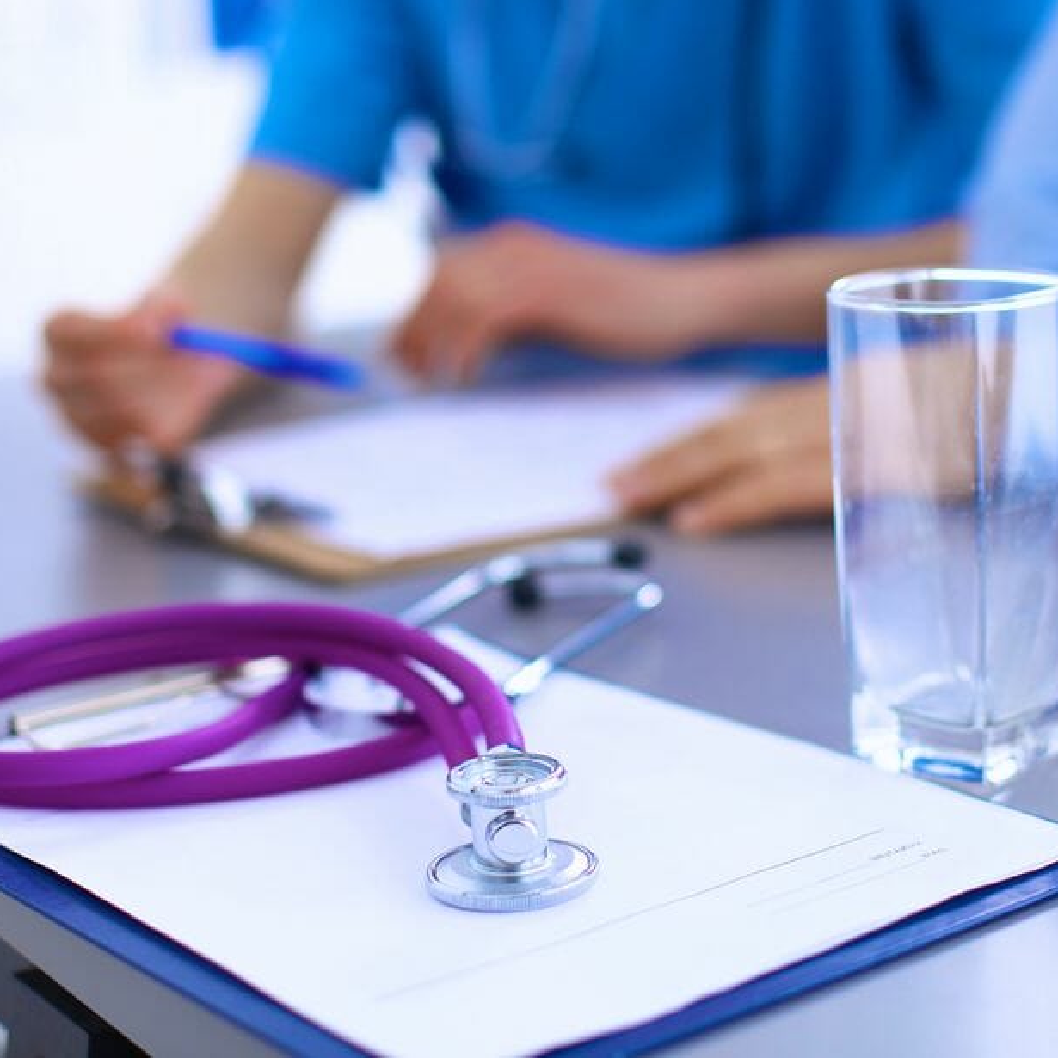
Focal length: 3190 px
**The clipboard at x=344, y=561 is how far from the camera, in meters?**
~1.123m.

**Would you say the white paper at x=468, y=460 lies more than 1m from where the camera is? Reply YES or NO.**
YES.

**What is the depth value of the wooden clipboard at x=300, y=539, in meters?**
~1.158m.

